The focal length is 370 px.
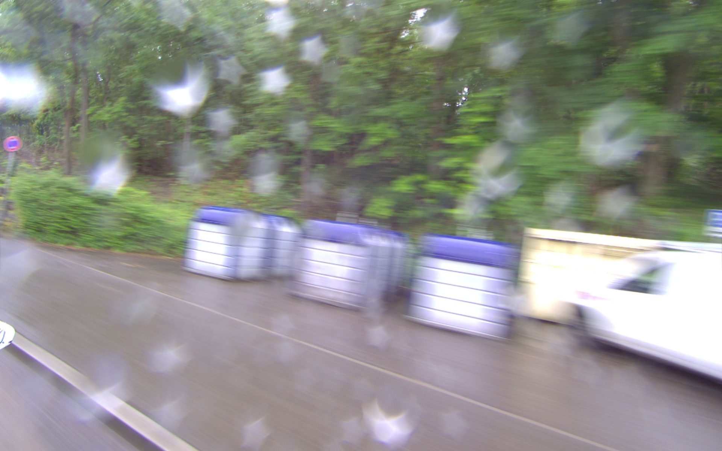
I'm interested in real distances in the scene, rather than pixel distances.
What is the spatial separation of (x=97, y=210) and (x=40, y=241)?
1677mm

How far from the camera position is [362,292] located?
7276 mm

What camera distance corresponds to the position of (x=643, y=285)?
6.20 meters

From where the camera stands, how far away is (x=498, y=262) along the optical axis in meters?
6.44

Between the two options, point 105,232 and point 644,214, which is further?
point 644,214

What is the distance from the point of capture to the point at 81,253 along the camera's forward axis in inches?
394

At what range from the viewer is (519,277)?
37.7 feet

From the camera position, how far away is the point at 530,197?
10.9m

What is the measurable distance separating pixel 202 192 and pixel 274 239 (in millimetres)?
9491

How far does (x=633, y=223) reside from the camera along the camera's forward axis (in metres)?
12.1

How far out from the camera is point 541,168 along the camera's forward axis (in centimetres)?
1066

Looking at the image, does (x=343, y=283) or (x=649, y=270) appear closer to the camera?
(x=649, y=270)

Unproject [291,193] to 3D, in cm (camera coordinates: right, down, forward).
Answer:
(-381, -217, 2001)

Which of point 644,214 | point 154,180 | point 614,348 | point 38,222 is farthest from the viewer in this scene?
point 154,180

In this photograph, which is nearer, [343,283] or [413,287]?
[343,283]

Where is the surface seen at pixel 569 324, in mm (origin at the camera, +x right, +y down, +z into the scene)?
(4038, 1666, 7259)

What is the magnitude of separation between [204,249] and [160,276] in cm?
113

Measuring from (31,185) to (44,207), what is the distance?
82cm

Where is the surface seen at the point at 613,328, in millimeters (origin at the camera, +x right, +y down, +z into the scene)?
(4271, 1515, 6304)

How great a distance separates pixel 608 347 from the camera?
705 centimetres

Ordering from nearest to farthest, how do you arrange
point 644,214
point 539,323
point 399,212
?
point 539,323 → point 644,214 → point 399,212

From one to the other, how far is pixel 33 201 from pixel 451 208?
515 inches

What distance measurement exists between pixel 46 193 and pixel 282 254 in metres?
7.31
